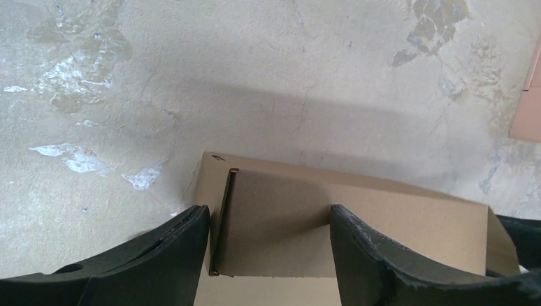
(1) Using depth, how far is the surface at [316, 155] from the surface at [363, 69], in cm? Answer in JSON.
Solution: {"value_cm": 8.6}
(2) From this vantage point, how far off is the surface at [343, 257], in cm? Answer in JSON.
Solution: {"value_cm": 11.5}
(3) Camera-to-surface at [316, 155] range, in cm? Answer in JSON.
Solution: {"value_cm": 26.2}
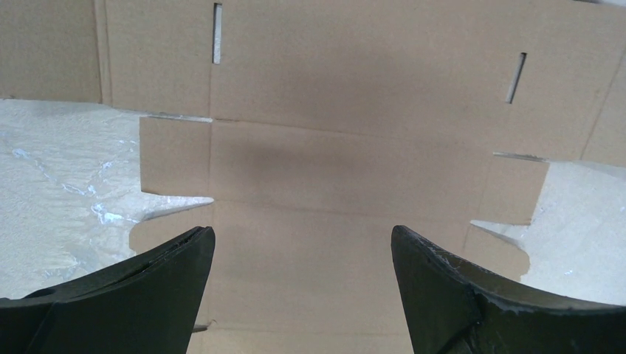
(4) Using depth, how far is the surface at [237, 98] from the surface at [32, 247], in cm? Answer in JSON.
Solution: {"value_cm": 15.6}
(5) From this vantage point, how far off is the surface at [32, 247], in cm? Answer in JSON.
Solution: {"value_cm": 19.2}
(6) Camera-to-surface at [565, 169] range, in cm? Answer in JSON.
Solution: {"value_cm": 21.3}
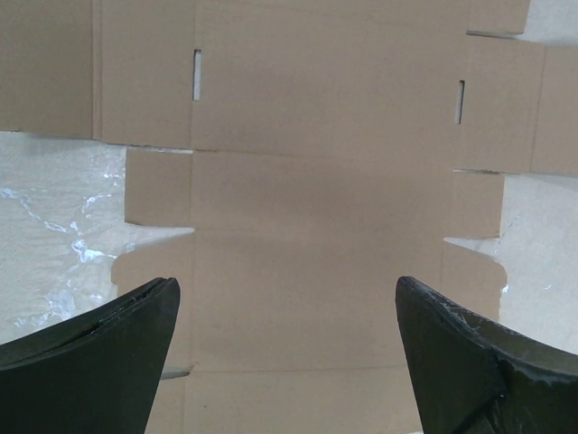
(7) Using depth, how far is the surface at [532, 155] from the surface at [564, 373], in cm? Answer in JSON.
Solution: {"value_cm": 26.2}
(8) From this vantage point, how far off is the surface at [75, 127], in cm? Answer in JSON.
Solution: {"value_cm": 22.5}
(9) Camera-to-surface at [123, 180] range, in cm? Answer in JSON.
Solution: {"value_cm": 23.9}
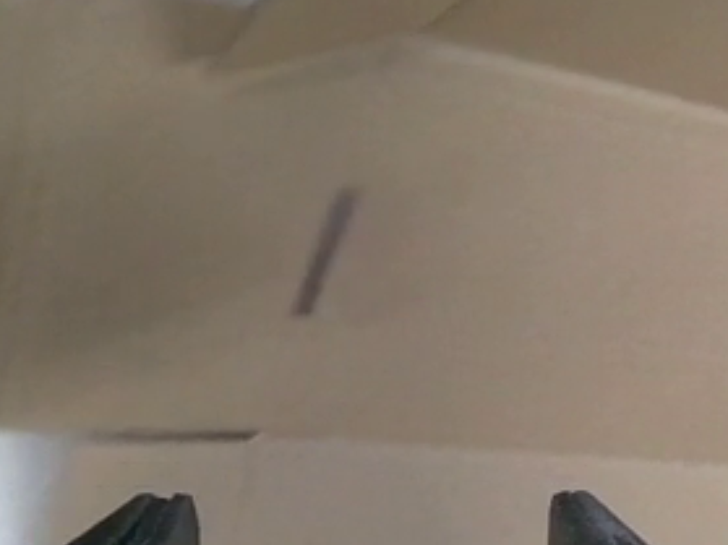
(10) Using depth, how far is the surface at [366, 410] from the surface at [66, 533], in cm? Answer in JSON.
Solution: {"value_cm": 6.6}
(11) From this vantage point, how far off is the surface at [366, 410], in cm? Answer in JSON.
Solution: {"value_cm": 24.1}
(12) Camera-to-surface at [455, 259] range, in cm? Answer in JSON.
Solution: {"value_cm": 22.1}
